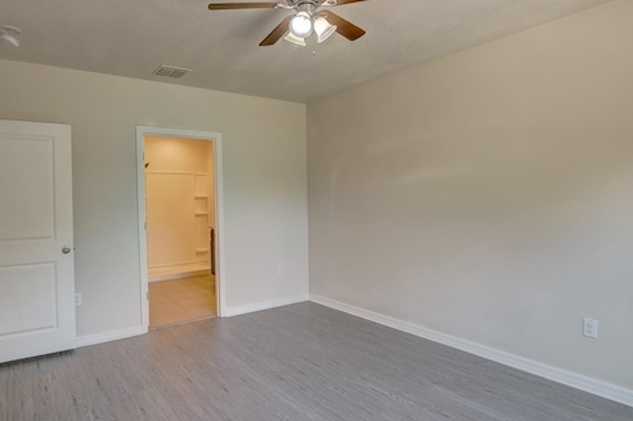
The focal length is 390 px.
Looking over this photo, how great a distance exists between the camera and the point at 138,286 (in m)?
3.85

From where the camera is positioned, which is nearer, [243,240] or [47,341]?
[47,341]

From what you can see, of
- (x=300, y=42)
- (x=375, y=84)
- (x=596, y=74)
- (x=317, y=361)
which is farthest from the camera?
(x=375, y=84)

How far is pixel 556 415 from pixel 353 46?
290cm

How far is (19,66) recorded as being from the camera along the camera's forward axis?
316 cm

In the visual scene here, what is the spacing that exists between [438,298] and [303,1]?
2.78 m

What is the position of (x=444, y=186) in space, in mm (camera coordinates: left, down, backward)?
(-1141, -215, -3642)

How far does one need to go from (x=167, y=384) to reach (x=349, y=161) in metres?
2.91

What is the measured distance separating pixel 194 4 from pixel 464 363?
10.8 feet

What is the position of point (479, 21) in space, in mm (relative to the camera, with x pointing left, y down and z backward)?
(-1143, -1341, -2866)

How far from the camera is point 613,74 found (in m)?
2.69

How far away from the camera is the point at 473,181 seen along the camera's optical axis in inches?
135

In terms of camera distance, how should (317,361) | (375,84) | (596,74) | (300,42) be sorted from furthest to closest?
(375,84) > (317,361) > (596,74) > (300,42)

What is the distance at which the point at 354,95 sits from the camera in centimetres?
443

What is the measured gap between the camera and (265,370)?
310 centimetres

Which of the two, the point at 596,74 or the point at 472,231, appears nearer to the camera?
the point at 596,74

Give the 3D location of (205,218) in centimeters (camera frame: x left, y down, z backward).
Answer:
(206, 14, -712)

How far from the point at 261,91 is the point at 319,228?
182 centimetres

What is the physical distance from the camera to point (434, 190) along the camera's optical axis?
3723 millimetres

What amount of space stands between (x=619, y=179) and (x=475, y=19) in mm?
1414

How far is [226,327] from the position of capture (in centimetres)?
408

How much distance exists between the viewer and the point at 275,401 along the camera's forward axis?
8.65ft
